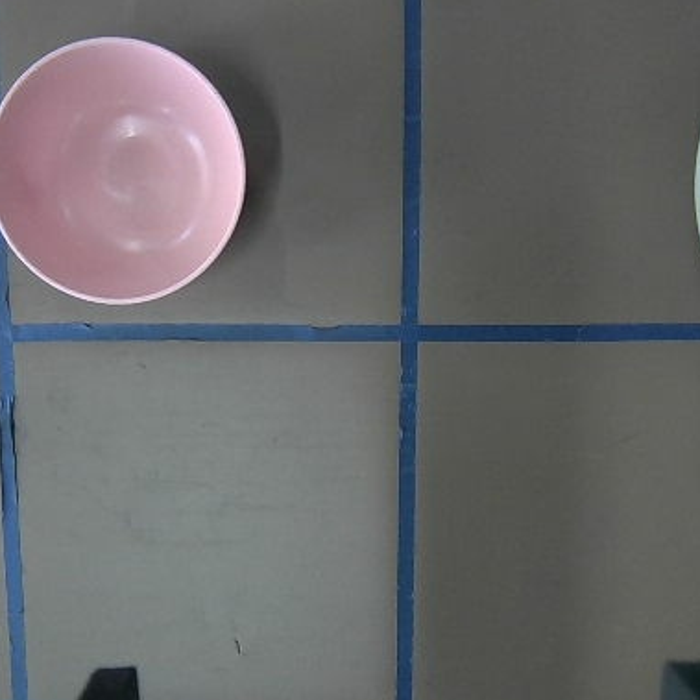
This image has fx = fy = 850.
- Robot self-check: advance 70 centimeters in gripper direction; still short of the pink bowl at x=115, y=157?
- No.
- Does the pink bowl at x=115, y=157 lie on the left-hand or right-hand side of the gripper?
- Left.
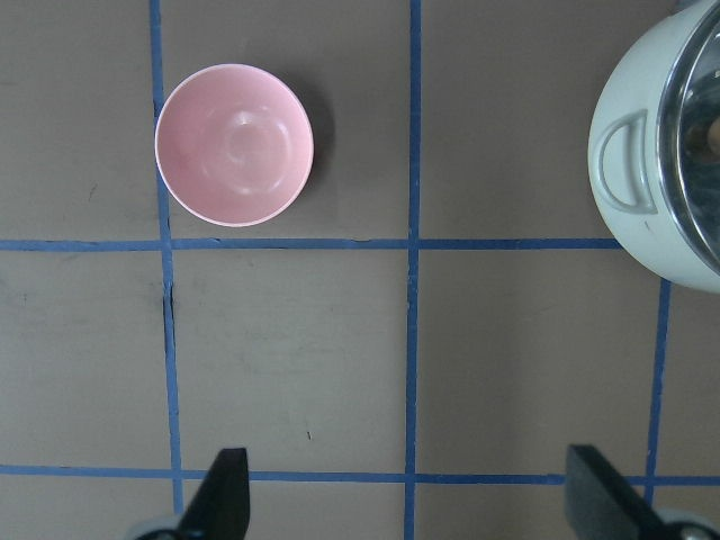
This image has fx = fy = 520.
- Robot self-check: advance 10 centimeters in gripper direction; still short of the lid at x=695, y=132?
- Yes.
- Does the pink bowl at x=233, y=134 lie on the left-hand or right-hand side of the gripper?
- Left.
